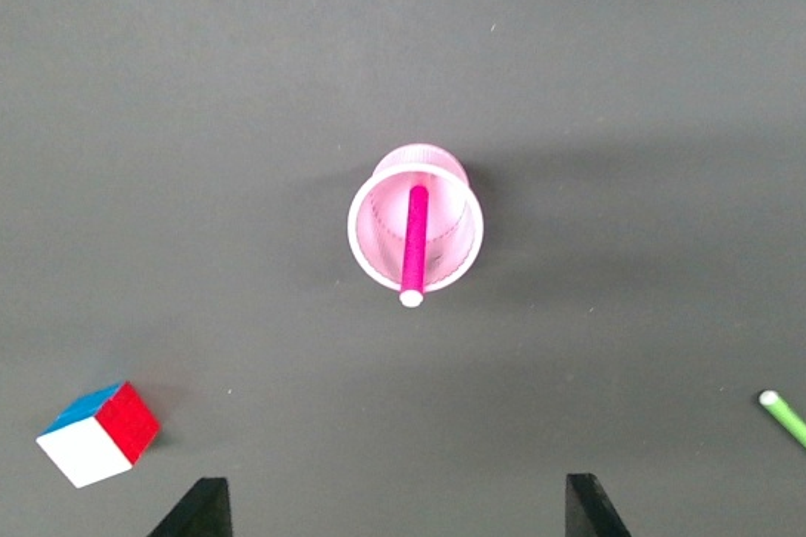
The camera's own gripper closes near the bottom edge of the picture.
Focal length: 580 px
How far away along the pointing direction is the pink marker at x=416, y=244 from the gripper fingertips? 24.0 centimeters
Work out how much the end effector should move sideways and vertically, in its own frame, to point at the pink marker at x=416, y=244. left by 0.4 centimeters, up by 7.7 centimeters
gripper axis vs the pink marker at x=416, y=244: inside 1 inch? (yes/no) no
